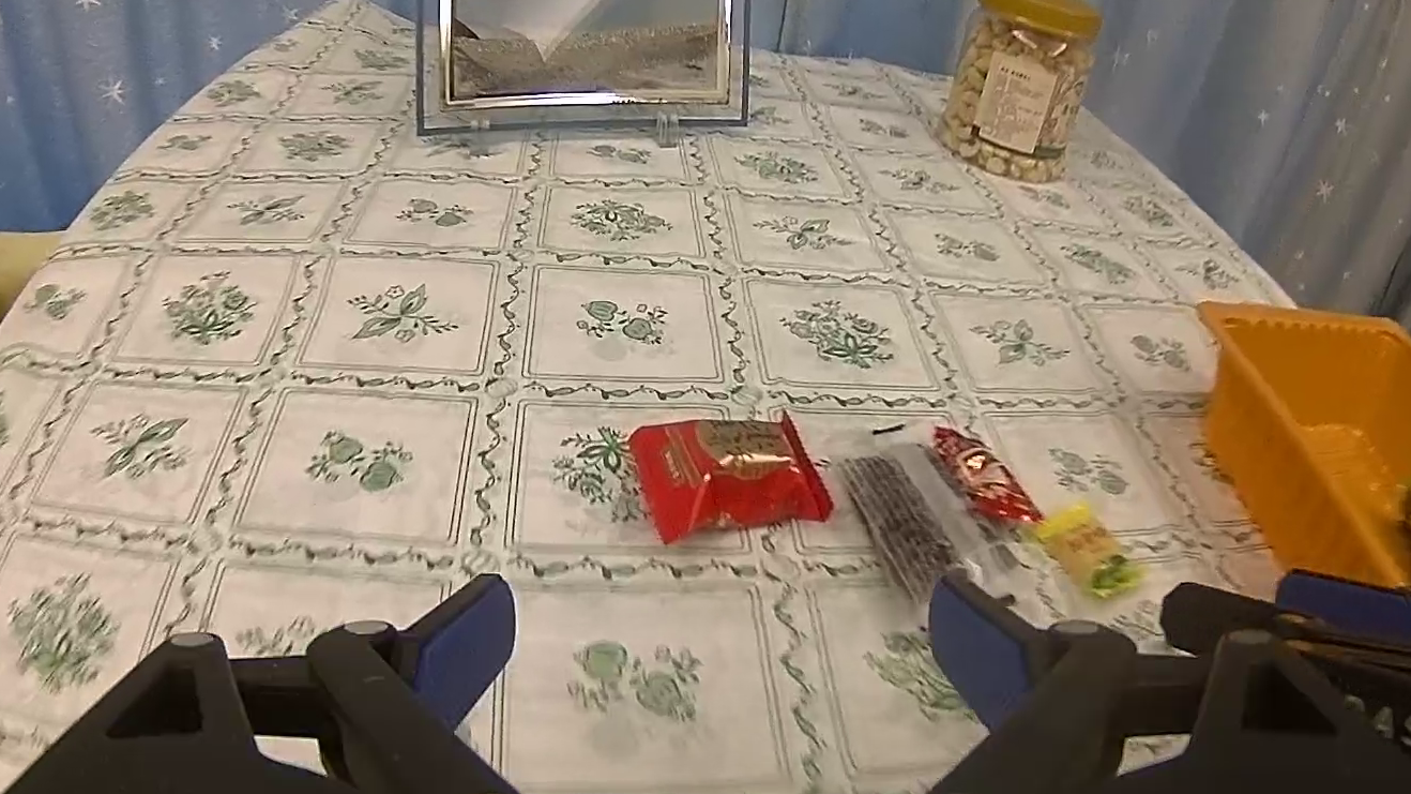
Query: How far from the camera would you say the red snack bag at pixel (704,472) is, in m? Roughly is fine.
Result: about 0.26 meters
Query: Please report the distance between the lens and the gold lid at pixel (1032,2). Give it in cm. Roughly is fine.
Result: about 49 centimeters
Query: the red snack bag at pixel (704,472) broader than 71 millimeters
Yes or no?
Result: no
